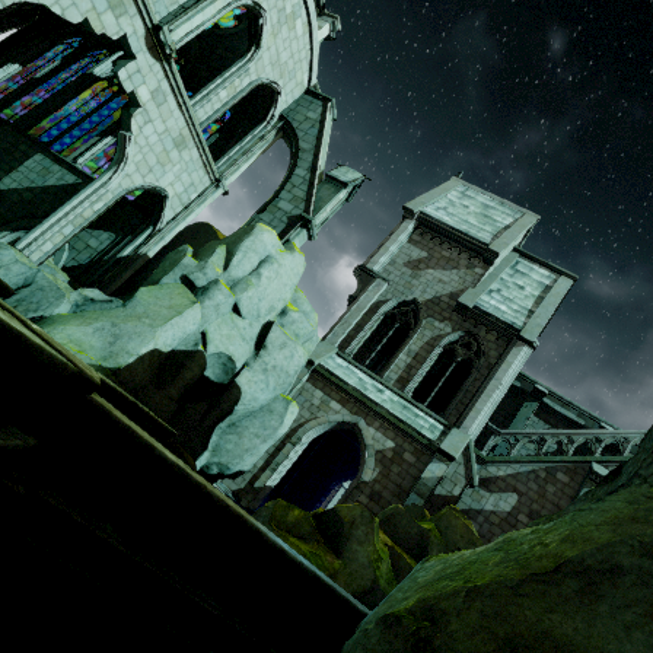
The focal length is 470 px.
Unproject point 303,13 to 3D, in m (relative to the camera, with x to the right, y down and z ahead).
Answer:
(-0.88, -12.48, 19.27)

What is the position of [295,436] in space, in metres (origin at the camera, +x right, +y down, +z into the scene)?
(-1.24, 4.46, 18.63)

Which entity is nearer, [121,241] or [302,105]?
[121,241]

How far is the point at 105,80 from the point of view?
80.2 feet

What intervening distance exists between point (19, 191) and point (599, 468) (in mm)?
26453

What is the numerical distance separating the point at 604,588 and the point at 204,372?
43.7ft

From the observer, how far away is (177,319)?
13705mm

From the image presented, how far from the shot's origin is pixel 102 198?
16.0m

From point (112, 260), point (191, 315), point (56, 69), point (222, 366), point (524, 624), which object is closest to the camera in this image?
point (524, 624)

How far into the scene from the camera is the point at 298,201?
18.4m

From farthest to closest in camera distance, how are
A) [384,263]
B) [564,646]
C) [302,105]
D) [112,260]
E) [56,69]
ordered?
1. [56,69]
2. [384,263]
3. [302,105]
4. [112,260]
5. [564,646]

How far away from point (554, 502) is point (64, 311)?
18.5 meters

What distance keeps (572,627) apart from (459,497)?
1518cm

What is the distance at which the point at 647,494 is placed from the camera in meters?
4.17

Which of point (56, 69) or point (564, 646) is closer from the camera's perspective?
point (564, 646)

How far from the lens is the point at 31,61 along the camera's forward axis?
2582cm

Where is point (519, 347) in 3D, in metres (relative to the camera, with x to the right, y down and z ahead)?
(8.41, 0.95, 20.00)

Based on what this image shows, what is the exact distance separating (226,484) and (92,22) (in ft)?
50.4

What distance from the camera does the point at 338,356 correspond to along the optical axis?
20.9m

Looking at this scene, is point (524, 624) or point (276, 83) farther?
point (276, 83)

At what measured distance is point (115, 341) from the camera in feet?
42.2

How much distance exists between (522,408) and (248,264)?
14.8 metres

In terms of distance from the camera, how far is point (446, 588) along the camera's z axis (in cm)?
407
